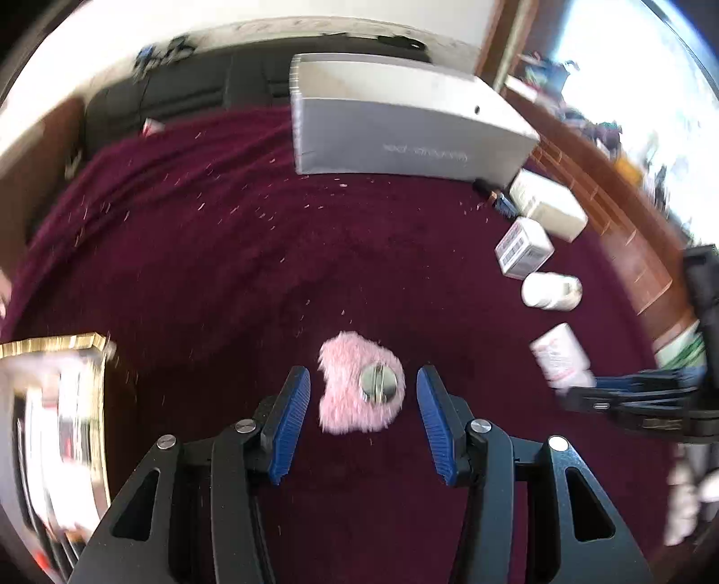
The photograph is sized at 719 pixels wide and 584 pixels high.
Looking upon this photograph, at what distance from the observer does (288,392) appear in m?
0.10

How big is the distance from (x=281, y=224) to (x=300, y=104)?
0.366 ft

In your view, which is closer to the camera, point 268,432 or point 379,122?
point 268,432

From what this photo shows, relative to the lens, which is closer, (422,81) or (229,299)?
(229,299)

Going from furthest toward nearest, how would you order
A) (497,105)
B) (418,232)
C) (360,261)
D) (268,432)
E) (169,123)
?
1. (169,123)
2. (497,105)
3. (418,232)
4. (360,261)
5. (268,432)

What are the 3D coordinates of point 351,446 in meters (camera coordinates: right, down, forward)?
(-0.005, 0.080, 0.142)

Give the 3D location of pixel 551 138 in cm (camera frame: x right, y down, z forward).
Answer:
(70.2, -61.4, 69.0)

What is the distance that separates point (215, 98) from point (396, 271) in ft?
3.91

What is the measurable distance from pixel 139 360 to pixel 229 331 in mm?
74

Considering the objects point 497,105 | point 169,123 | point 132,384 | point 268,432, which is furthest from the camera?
point 169,123

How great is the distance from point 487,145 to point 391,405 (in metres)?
0.29

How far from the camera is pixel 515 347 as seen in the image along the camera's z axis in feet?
0.63

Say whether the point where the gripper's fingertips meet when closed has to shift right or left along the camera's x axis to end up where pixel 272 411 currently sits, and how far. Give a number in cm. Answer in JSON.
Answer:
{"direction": "left", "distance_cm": 2.9}

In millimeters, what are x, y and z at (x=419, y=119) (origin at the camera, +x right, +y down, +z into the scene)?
(57, -178, 218)

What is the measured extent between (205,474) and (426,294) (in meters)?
0.18

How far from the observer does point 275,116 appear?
0.34m

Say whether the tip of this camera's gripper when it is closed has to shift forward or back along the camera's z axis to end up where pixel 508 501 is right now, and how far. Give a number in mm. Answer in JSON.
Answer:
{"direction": "back", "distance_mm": 86}

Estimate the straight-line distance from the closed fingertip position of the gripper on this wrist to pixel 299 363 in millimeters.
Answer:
50

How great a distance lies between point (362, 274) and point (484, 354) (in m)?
0.11

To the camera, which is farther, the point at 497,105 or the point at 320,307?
the point at 497,105

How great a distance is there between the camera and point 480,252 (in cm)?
24.4

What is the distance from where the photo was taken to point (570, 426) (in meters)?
0.16

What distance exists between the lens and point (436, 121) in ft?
0.72

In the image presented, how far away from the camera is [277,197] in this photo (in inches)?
9.49

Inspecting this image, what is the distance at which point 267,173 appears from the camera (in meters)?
0.26

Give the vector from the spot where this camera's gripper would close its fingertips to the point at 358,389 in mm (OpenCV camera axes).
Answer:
(0, 7, 3)

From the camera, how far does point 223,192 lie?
9.33 inches
